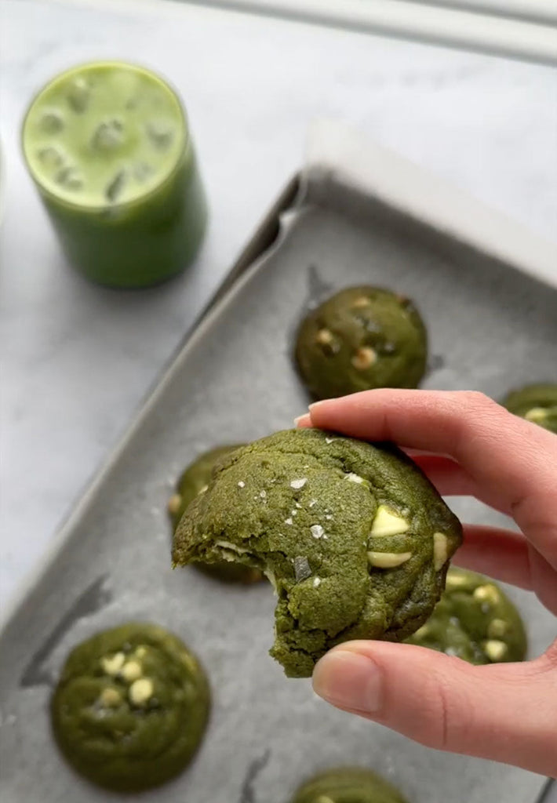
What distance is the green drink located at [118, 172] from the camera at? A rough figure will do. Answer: About 54 cm.
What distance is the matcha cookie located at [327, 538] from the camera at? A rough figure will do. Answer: About 41 cm.
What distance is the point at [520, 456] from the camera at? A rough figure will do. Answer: About 46 cm.
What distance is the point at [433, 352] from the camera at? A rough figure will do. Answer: About 60 cm.
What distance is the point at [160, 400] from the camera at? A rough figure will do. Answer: About 58 cm.
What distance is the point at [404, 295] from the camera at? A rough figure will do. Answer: About 60 cm.
